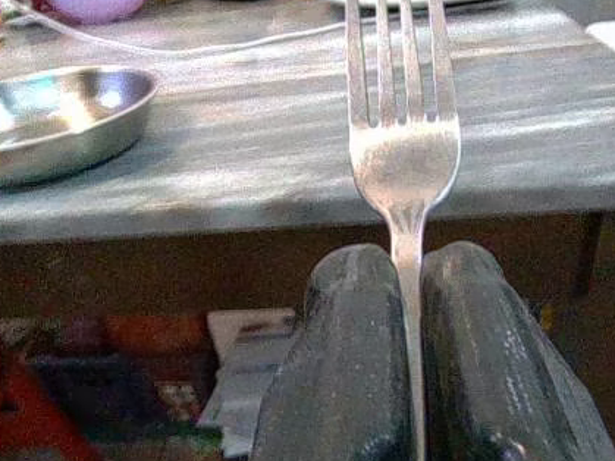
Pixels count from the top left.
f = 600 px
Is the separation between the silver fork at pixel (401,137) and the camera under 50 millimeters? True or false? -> false
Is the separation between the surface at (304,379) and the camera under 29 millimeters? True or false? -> false
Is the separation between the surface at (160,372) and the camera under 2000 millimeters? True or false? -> true
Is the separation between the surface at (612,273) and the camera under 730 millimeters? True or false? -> true
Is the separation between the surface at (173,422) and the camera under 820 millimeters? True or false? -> false
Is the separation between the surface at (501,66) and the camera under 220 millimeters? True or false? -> false
